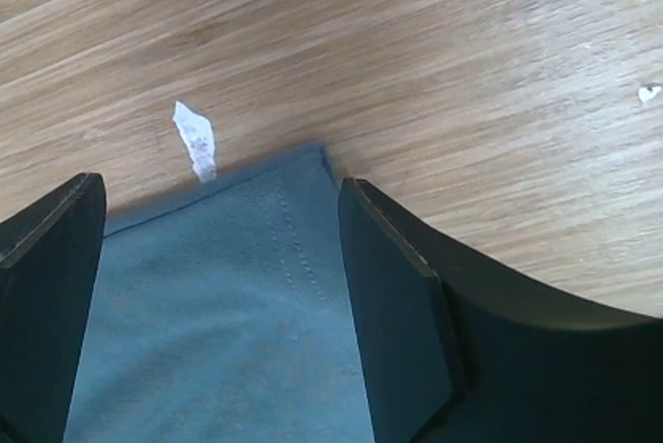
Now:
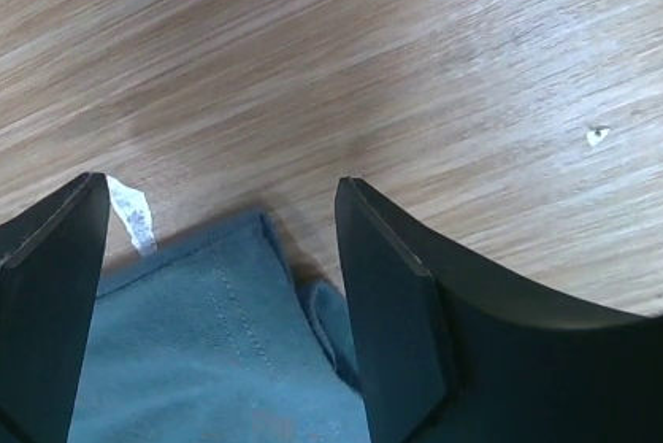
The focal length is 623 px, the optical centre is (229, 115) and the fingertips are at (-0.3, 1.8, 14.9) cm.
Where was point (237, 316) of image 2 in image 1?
[290, 239]
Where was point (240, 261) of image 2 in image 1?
[298, 186]
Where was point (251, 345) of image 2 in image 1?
[301, 268]
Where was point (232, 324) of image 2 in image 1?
[285, 247]
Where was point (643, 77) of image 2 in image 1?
out of view
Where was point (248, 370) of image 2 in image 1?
[296, 294]
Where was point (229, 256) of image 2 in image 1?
[288, 181]
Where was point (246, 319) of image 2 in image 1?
[299, 243]
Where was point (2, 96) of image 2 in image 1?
[88, 19]
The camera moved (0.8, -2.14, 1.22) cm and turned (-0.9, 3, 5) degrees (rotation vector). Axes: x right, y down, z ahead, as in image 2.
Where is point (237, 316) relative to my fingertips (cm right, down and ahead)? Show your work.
In image 1: (290, 239)
Lens distortion: small
Corrected for the turn = (290, 239) rotated by (0.9, -3, -5) degrees = (267, 224)
Parallax in y = 224 − 316 = -92 px
Pixels from centre = 224 − 115 = 109 px
Depth = (focal length × move down − pixels from centre × move ahead) ÷ parallax = (623 × (-2.14) − 109 × 1.22) ÷ (-92) = (-1333.22 − 132.98) ÷ (-92) = -1466.2 ÷ (-92) = 15.9 cm
Right of the camera = (x − centre x) × depth ÷ focal length = (237 − 229) × 15.9 ÷ 623 = 0.2 cm
Down from the camera = (y − centre y) × depth ÷ focal length = (316 − 115) × 15.9 ÷ 623 = 5.1 cm
From the fingertips = (right, down, depth) − fingertips = (0.2, 5.1, 15.9) − (-0.3, 1.8, 14.9) = (0.5, 3.3, 1.0) cm
Between the fingers? no
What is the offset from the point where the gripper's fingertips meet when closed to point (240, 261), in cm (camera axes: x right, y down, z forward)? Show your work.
In image 1: (298, 186)
Lens distortion: small
Corrected for the turn = (298, 186) rotated by (0.9, -3, -5) degrees = (271, 171)
Parallax in y = 171 − 261 = -90 px
Pixels from centre = 171 − 115 = 56 px
Depth = (focal length × move down − pixels from centre × move ahead) ÷ parallax = (623 × (-2.14) − 56 × 1.22) ÷ (-90) = (-1333.22 − 68.32) ÷ (-90) = -1401.54 ÷ (-90) = 15.6 cm
Right of the camera = (x − centre x) × depth ÷ focal length = (240 − 229) × 15.6 ÷ 623 = 0.3 cm
Down from the camera = (y − centre y) × depth ÷ focal length = (261 − 115) × 15.6 ÷ 623 = 3.7 cm
From the fingertips = (right, down, depth) − fingertips = (0.3, 3.7, 15.6) − (-0.3, 1.8, 14.9) = (0.6, 1.9, 0.7) cm
Between the fingers? maybe
